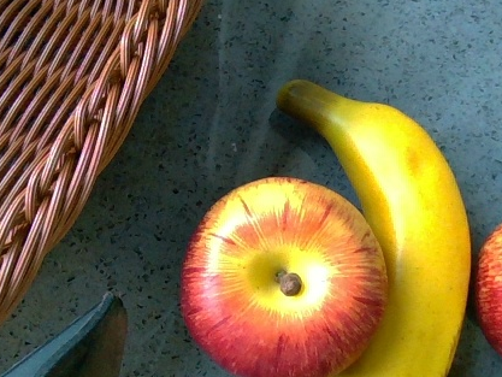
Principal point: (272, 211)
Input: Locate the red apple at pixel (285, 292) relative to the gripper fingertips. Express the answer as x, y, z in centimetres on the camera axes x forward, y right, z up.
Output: (5.0, -0.5, -0.4)
